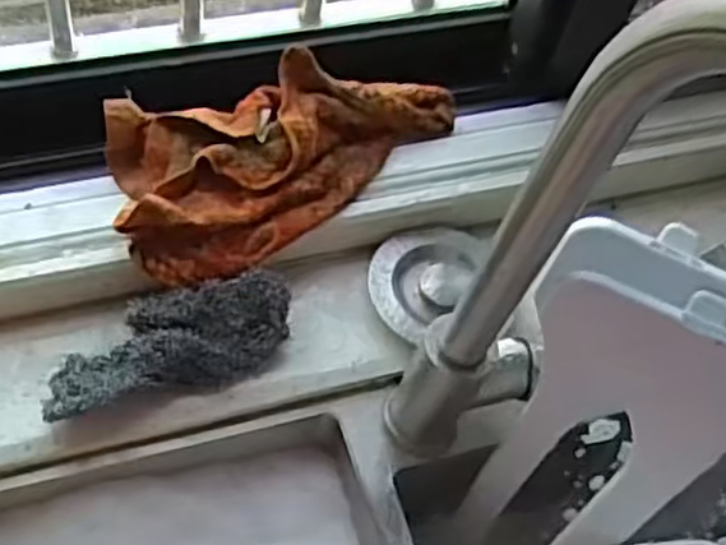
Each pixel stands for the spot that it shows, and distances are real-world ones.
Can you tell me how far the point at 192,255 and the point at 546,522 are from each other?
299mm

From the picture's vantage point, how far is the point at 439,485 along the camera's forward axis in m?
0.641

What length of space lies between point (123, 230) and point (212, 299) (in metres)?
0.073

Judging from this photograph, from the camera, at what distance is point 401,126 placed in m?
0.661

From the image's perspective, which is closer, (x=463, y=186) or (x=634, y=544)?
(x=634, y=544)

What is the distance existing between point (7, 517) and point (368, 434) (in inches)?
9.73

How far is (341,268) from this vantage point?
63.6 cm

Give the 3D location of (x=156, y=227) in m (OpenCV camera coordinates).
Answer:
(-0.136, -0.030, 0.569)

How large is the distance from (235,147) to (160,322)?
132 mm

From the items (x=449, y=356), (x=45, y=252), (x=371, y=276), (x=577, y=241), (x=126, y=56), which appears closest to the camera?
(x=577, y=241)

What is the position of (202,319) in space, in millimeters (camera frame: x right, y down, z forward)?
(-105, 31, 564)

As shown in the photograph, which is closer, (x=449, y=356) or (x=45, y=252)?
(x=449, y=356)

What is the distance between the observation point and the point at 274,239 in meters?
0.603

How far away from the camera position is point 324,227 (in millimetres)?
621

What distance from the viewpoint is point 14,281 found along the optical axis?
1.826 feet

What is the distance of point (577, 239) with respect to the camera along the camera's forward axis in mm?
445

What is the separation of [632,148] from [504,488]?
296mm

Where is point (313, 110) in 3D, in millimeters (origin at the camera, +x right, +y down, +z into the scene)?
(-35, -113, 619)

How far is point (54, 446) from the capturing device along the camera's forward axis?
539 millimetres

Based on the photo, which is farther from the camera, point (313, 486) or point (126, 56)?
point (126, 56)

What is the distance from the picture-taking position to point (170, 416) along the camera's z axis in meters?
0.560

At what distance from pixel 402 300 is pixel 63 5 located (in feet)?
1.098

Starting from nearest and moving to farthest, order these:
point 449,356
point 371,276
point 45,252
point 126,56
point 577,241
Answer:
1. point 577,241
2. point 449,356
3. point 45,252
4. point 371,276
5. point 126,56
